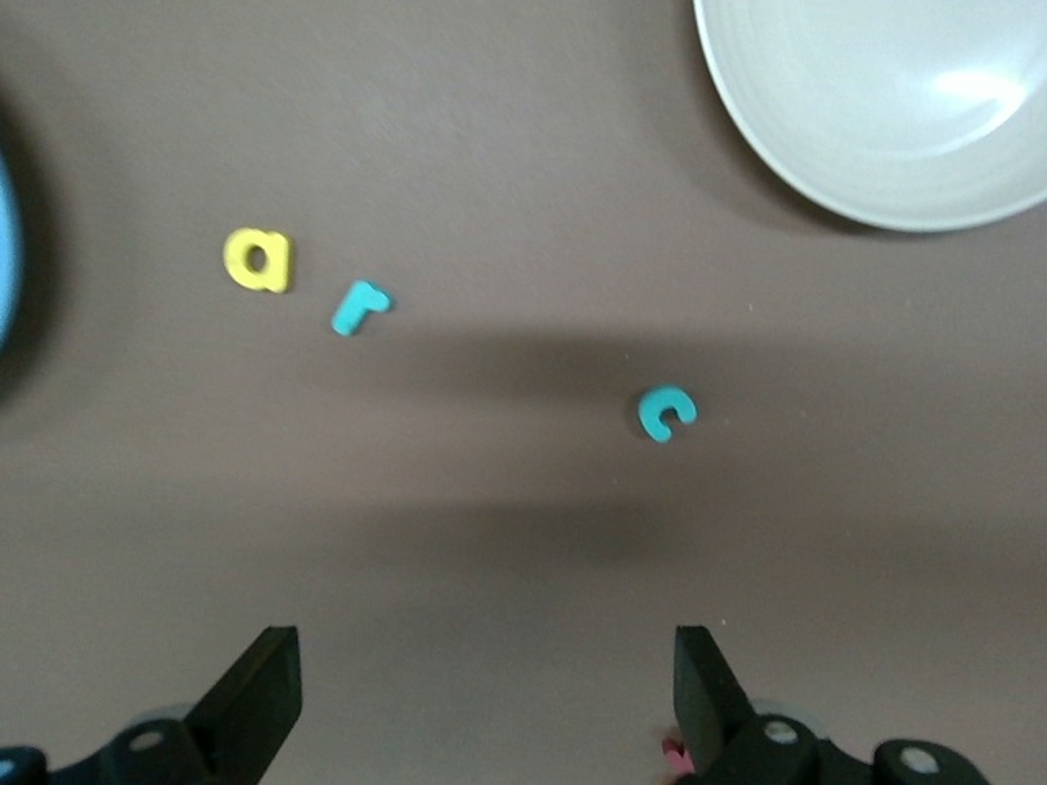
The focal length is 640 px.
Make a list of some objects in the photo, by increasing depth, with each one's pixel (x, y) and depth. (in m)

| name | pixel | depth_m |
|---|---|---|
| blue bowl | [10, 234] | 0.239 |
| white bowl | [898, 115] | 0.258 |
| yellow letter a | [274, 277] | 0.266 |

